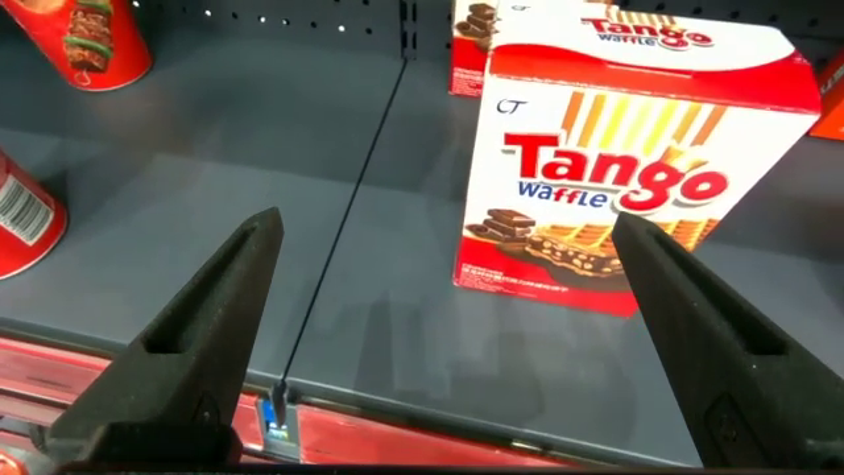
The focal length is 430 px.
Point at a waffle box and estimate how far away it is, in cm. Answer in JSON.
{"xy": [649, 107], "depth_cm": 13.3}
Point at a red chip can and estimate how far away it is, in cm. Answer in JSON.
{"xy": [83, 32], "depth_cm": 31.3}
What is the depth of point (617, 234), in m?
0.119
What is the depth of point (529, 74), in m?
0.133
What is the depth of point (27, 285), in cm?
24.8
